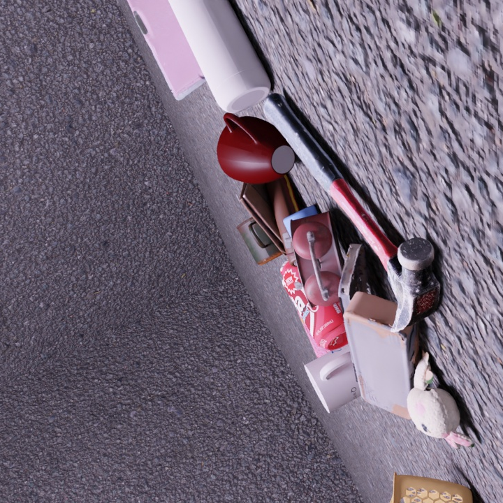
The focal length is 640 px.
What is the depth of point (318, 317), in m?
0.909
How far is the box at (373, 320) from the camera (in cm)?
75.2
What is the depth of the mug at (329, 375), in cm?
99.1
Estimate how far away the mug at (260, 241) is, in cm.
113.3
